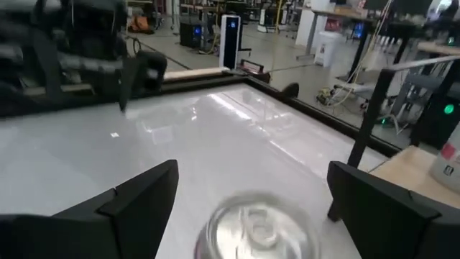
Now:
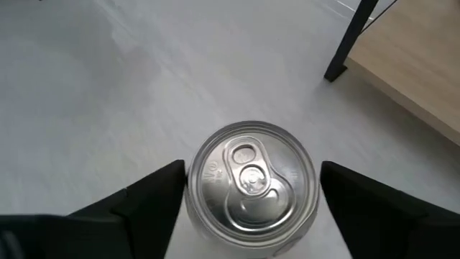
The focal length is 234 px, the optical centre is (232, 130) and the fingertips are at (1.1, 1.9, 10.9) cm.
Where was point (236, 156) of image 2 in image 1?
[250, 218]
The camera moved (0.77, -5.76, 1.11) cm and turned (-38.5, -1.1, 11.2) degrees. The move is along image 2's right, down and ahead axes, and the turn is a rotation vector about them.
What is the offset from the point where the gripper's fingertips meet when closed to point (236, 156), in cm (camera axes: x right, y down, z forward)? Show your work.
Same point in image 1: (250, 218)
Lens distortion: small
Corrected for the turn = (250, 218) rotated by (38.5, 1.1, -11.2) degrees = (255, 50)
Shift in y = 50 − 156 = -106 px
Pixels from centre = 50 − 130 = -80 px
Depth = (focal length × move down − pixels from centre × move ahead) ÷ shift = (234 × (-5.76) − (-80) × 1.11) ÷ (-106) = (-1347.84 − (-88.8)) ÷ (-106) = -1259.04 ÷ (-106) = 11.9 cm
Right of the camera = (x − centre x) × depth ÷ focal length = (236 − 232) × 11.9 ÷ 234 = 0.2 cm
Down from the camera = (y − centre y) × depth ÷ focal length = (156 − 130) × 11.9 ÷ 234 = 1.3 cm
Offset = (right, down, depth) − fingertips = (0.2, 1.3, 11.9) − (1.1, 1.9, 10.9) = (-0.9, -0.6, 1.0) cm
Between the fingers? maybe
